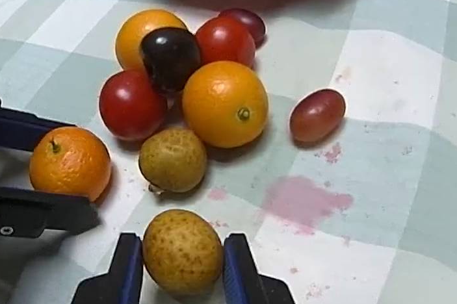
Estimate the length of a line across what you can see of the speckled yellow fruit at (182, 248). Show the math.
True span ≈ 2.6 cm
Opposite edges: (182, 210), (182, 294)
Span in pixels = 294 - 210 = 84 px
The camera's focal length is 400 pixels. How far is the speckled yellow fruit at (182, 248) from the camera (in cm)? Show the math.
Depth = focal length × true span / span in pixels = 400 × 2.6 / 84 = 12.4 cm
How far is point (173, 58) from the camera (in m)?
0.161
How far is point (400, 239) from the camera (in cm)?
12.7
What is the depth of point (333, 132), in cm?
16.1
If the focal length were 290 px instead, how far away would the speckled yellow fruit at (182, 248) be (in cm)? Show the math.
Depth = focal length × true span / span in pixels = 290 × 2.6 / 84 = 9.0 cm
